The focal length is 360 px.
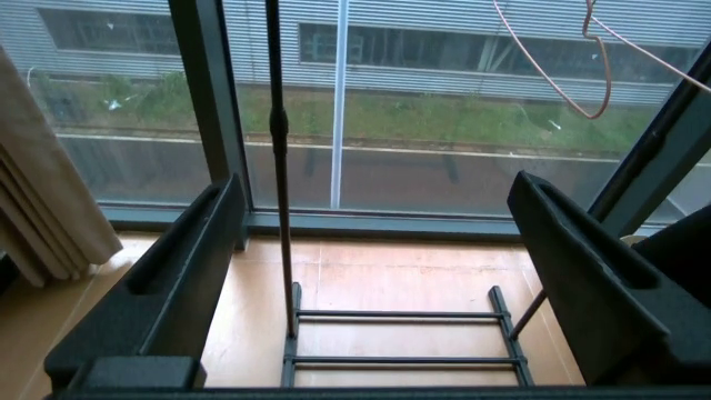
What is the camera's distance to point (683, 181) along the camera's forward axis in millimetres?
1416

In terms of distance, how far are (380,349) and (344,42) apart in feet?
3.19

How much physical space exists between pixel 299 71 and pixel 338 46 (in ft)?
0.48

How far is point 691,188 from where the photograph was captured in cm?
145.0

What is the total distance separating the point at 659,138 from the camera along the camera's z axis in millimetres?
1259

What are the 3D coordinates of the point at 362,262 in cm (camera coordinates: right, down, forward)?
(4.4, 25.4, 142.8)

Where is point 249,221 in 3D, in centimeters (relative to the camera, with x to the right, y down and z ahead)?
(-41.0, 9.5, 145.9)

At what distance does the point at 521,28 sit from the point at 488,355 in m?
1.03

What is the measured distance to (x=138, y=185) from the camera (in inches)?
56.62

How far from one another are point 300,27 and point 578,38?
82.6cm

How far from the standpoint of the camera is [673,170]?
1.20 metres

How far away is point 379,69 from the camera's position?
44.54 inches

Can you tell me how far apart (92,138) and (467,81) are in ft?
4.30

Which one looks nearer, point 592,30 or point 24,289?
point 592,30

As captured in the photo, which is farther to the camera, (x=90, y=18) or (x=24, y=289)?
(x=24, y=289)

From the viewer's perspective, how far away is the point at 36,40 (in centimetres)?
105.9

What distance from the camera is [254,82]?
3.794ft

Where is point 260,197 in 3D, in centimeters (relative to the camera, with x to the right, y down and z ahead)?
(-37.2, -0.4, 148.4)

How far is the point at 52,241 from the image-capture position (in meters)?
1.21

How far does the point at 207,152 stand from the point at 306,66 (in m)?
0.41
